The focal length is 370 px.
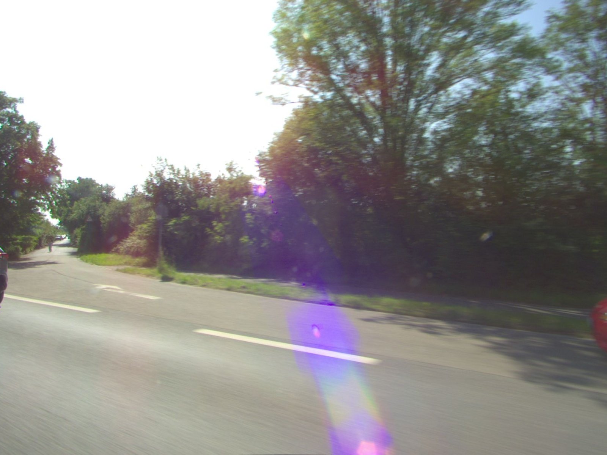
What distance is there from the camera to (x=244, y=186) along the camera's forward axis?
18617 mm

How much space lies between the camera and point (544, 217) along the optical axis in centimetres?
1274

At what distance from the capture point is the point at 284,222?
17.2 m

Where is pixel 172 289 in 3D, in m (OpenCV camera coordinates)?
(-4.18, 1.89, 11.62)

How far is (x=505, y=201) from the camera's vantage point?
48.3 feet

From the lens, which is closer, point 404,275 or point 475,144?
point 404,275

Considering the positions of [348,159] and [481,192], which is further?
[481,192]

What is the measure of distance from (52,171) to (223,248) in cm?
1821

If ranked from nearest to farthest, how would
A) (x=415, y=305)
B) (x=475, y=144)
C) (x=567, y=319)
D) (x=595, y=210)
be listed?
(x=567, y=319)
(x=415, y=305)
(x=595, y=210)
(x=475, y=144)

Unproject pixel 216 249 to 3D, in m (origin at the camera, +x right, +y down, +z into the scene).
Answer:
(-4.59, 1.10, 19.36)

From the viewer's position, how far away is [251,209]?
19.6m

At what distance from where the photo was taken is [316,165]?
16793mm

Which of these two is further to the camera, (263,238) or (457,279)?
(263,238)

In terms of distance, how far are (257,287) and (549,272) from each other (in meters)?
8.58

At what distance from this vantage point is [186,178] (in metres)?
23.5

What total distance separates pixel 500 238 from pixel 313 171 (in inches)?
274

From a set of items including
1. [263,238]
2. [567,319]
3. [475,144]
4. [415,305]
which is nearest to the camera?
[567,319]

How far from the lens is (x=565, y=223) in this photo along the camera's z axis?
38.9 ft

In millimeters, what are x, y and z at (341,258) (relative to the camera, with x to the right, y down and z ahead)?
(1455, 1162, 14652)

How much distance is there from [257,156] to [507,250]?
9.83 metres

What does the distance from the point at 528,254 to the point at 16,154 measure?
33849 millimetres

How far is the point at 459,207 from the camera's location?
13187 mm

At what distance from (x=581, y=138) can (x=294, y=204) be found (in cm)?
1248
